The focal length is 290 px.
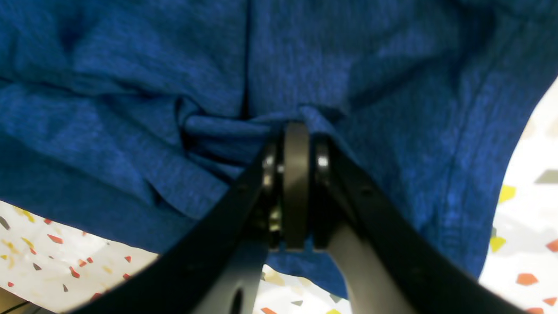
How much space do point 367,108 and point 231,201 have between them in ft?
0.233

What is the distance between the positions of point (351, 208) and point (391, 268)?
2.2 cm

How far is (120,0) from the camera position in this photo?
0.435 feet

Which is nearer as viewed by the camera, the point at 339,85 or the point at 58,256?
the point at 339,85

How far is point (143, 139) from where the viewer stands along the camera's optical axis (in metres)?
0.147

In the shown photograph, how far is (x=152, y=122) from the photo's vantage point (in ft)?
0.477

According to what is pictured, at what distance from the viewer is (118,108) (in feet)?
0.493

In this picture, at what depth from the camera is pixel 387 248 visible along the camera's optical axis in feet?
0.199

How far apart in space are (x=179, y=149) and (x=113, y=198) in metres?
0.067

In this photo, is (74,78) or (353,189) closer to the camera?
(353,189)

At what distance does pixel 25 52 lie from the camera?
160 millimetres

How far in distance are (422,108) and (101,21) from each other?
5.71 inches

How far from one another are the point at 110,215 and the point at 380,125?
0.547ft

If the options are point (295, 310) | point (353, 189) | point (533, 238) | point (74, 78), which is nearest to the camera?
point (353, 189)

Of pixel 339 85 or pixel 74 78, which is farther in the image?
pixel 74 78

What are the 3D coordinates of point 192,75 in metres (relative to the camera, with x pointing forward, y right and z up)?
(0.135, -0.038, 0.036)

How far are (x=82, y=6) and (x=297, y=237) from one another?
0.459ft

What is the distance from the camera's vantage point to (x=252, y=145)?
0.456ft

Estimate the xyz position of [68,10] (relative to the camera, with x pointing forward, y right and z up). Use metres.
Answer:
(0.143, -0.095, 0.066)

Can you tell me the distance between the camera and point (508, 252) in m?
0.135

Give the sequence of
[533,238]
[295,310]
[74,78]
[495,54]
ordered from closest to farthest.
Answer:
[495,54], [533,238], [74,78], [295,310]

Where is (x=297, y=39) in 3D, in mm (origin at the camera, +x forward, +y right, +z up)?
(118, 8, 47)

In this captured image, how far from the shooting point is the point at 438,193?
13.0cm
